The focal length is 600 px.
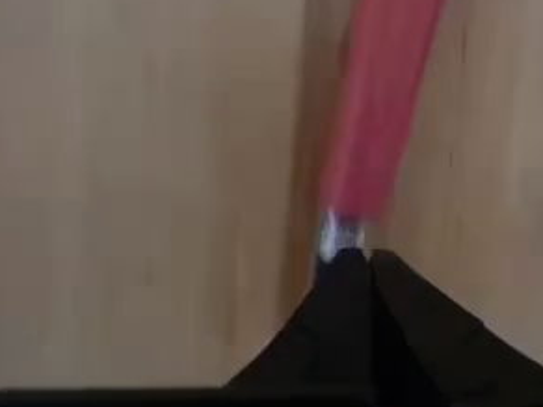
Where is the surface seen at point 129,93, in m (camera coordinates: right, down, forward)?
(-0.028, -0.022, 0.122)

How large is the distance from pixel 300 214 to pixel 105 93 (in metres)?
0.046

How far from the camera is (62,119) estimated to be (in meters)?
0.123

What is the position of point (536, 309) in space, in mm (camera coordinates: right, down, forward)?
(59, 24, 131)

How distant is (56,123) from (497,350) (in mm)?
94

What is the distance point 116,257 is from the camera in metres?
0.128

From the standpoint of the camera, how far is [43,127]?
0.404ft

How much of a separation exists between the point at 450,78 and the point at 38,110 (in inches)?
3.30

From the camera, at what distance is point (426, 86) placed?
0.402 ft

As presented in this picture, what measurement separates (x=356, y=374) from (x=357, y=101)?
0.216 feet

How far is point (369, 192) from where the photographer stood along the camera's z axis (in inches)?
4.75

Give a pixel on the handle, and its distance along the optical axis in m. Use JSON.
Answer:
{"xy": [387, 62], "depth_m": 0.114}

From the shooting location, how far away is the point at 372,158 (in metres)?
0.118

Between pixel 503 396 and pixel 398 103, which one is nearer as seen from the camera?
pixel 503 396

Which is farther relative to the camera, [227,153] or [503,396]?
[227,153]

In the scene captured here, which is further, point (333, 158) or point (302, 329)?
point (333, 158)

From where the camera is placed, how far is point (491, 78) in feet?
0.401

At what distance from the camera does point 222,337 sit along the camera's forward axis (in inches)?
5.14
